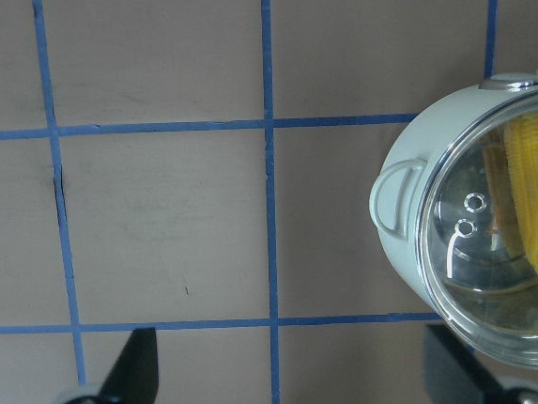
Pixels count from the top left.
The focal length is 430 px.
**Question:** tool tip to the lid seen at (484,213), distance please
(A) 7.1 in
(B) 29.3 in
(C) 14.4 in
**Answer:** (C) 14.4 in

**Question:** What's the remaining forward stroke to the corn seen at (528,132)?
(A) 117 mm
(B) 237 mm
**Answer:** (B) 237 mm

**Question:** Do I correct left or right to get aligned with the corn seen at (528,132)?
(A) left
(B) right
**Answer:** (B) right

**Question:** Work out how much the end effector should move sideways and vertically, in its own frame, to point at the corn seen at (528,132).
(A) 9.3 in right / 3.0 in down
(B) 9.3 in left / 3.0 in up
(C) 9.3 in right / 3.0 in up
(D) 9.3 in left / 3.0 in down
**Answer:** (C) 9.3 in right / 3.0 in up

